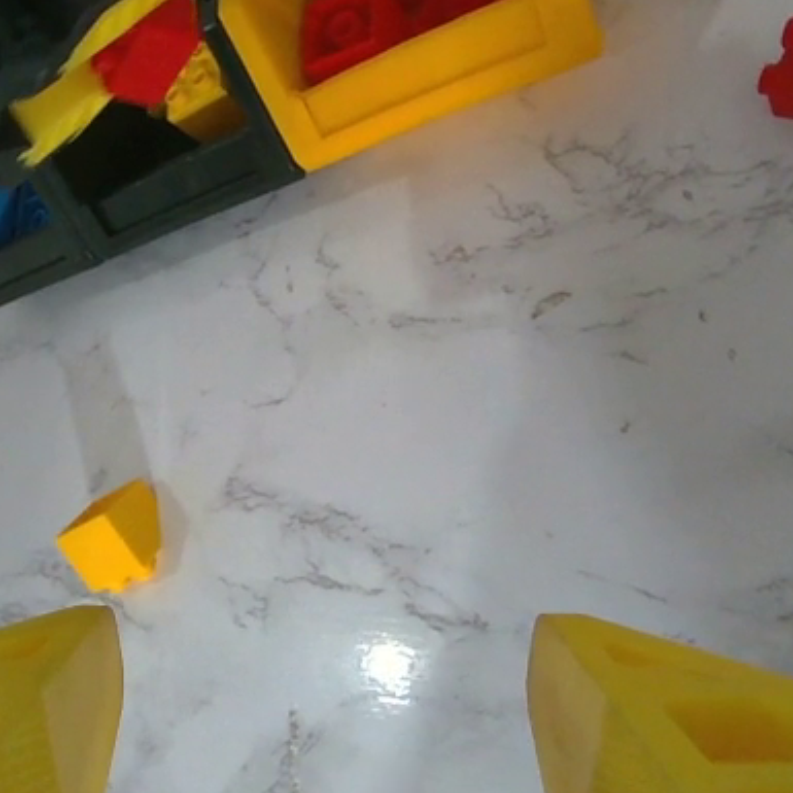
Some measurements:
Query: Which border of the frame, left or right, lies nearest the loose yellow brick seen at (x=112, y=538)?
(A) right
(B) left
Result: B
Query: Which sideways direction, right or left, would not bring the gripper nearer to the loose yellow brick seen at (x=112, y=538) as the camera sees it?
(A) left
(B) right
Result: B
